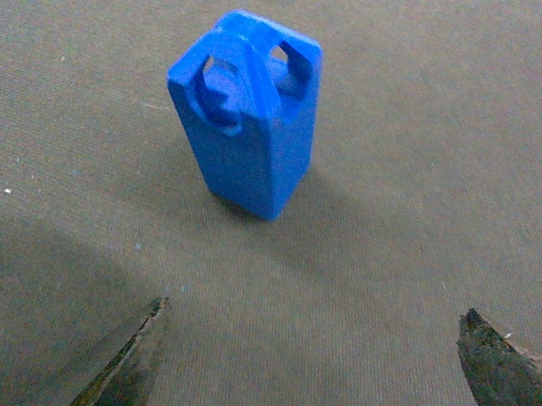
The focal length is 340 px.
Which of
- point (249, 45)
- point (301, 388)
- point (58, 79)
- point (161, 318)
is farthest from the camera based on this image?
point (58, 79)

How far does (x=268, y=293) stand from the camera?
0.170m

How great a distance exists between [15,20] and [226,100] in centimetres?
24.9

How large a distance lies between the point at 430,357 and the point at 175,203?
152 mm

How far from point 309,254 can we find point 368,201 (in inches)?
1.84

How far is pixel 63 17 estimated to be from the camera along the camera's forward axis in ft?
0.863

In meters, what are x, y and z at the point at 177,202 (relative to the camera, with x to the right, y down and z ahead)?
(-0.056, -0.004, 0.191)

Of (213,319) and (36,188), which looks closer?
(213,319)

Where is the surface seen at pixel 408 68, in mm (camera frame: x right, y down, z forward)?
(94, -102, 240)

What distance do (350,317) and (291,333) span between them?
3.0 centimetres

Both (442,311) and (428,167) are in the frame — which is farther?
(428,167)

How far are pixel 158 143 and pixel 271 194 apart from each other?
9.2 centimetres

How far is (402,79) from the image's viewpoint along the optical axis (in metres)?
0.234

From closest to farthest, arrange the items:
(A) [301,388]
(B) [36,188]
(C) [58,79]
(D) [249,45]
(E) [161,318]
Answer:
(E) [161,318] < (D) [249,45] < (A) [301,388] < (B) [36,188] < (C) [58,79]

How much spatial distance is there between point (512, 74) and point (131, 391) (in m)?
0.292

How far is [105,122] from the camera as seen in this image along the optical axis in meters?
0.217

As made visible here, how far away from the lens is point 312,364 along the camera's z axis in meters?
0.156

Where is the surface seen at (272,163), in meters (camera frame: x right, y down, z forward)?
(-0.002, -0.019, 0.137)

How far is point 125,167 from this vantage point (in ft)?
0.662

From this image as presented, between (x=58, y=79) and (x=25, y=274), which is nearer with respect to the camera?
(x=25, y=274)

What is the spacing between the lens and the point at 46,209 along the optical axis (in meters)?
0.191

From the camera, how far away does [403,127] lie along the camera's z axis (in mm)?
215

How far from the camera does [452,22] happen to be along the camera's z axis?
26.3cm
